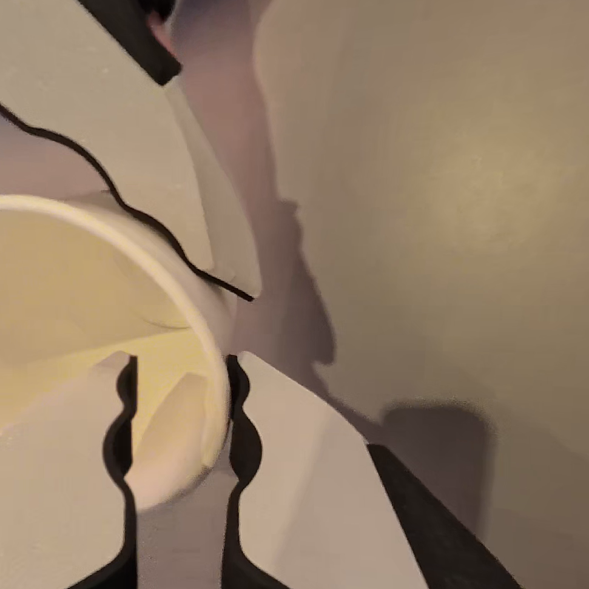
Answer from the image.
> Depth to the point at (461,297), please. Reply in plain English.
Somewhere near 26.1 cm.
> Give me the range from the camera to the point at (451,560). Reply in plain English.
7.3 cm or so.
> depth of the point at (338,489)
Reply in plain English.
Close to 8.3 cm.
